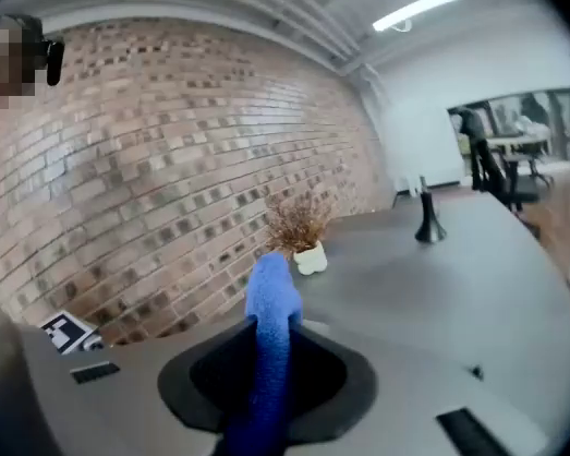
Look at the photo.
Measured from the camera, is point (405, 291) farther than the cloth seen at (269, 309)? yes
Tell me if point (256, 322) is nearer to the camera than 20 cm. yes
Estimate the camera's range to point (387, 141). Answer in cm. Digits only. 265.9
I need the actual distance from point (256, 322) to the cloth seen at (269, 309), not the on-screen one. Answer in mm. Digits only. 12
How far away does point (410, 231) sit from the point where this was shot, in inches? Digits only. 19.5
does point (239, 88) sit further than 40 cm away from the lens yes
